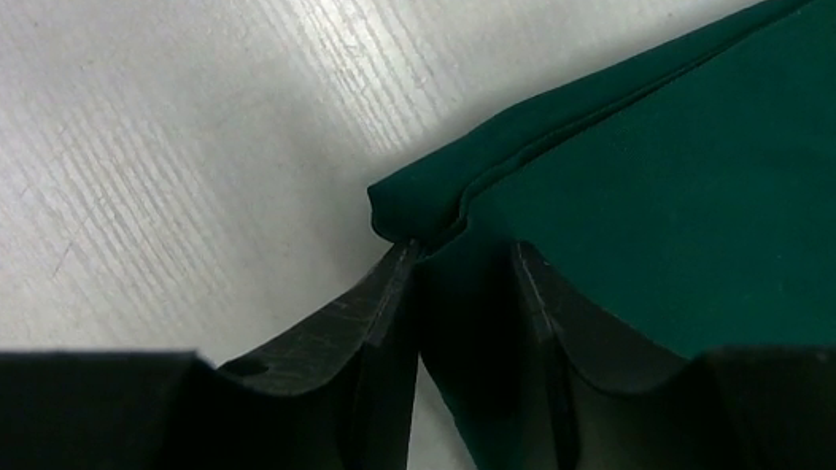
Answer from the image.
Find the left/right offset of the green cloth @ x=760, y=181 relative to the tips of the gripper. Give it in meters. right by 0.090
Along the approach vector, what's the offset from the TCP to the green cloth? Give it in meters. 0.033
